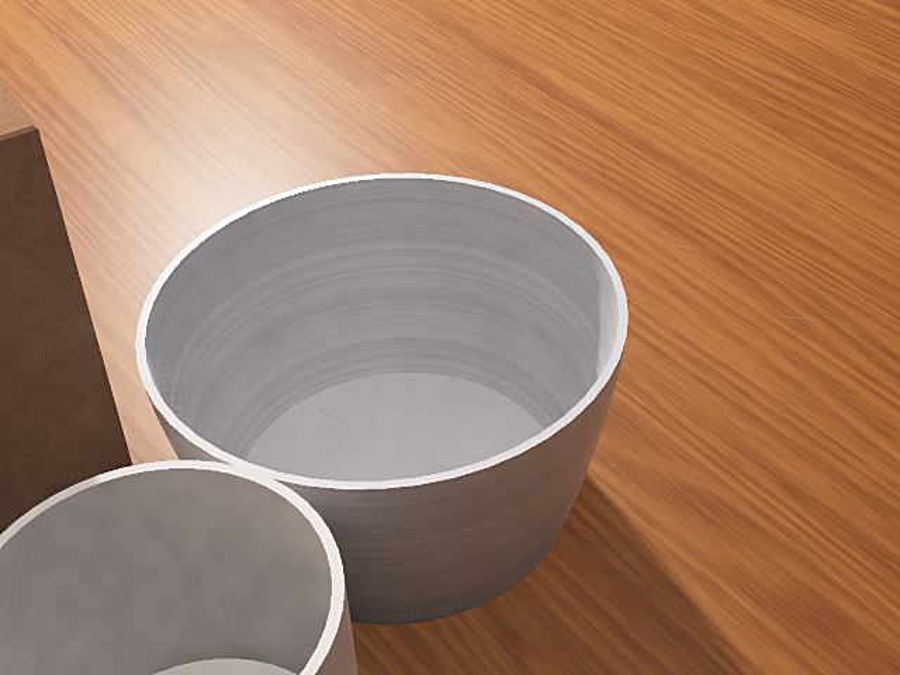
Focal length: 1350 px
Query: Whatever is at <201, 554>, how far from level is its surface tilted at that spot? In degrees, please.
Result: 90 deg
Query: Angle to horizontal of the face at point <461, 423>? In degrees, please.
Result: 0 deg
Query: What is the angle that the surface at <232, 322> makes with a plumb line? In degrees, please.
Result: 12 deg
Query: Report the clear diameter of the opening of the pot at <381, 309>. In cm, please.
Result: 12 cm
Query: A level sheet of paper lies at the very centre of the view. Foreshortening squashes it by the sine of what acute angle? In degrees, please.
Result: 40 deg
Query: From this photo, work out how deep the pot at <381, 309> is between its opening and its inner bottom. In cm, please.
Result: 6 cm
